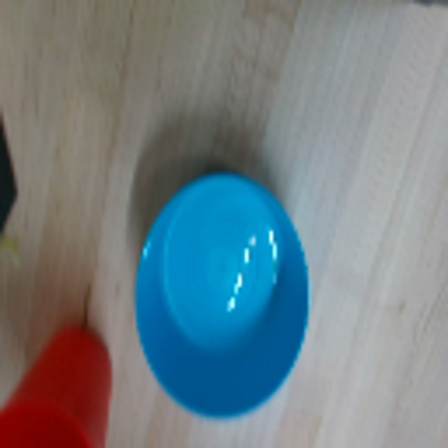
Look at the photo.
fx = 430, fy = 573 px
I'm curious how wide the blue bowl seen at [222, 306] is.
It's about 12cm across.

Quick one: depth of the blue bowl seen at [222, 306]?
Depth: 33cm.

